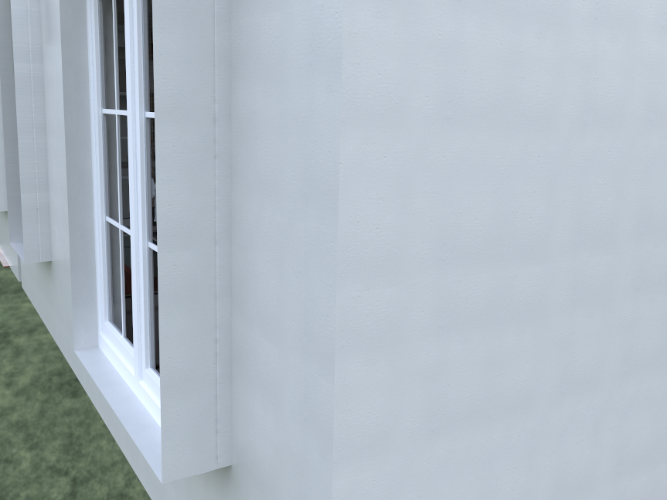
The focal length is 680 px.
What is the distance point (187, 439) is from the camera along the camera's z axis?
2.46 metres

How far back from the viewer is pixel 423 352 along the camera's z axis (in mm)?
2025

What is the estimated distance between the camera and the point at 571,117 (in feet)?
7.13

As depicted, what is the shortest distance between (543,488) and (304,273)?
122cm

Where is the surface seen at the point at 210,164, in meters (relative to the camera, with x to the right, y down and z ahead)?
(-0.42, -0.29, 2.30)

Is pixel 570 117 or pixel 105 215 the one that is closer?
pixel 570 117

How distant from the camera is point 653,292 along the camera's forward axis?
2.59 m

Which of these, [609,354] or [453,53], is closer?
[453,53]

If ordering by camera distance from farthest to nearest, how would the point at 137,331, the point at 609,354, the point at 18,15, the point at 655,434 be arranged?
the point at 18,15, the point at 137,331, the point at 655,434, the point at 609,354

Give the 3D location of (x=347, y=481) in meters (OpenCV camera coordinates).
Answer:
(0.04, 0.65, 1.96)

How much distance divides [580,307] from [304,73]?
4.14 ft

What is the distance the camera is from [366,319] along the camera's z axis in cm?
189

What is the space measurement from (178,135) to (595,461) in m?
1.92

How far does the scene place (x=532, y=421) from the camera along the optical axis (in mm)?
2348

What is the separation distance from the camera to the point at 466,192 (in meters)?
2.00

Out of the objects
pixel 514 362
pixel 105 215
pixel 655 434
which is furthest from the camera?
pixel 105 215

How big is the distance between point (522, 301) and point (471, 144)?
56cm

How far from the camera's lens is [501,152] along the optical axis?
2.04m

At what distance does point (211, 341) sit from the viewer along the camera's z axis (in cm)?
244

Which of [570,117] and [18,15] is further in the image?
[18,15]

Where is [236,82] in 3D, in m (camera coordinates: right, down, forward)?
(-0.32, -0.56, 2.25)

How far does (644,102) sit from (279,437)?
5.51 feet

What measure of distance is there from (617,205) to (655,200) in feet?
0.71
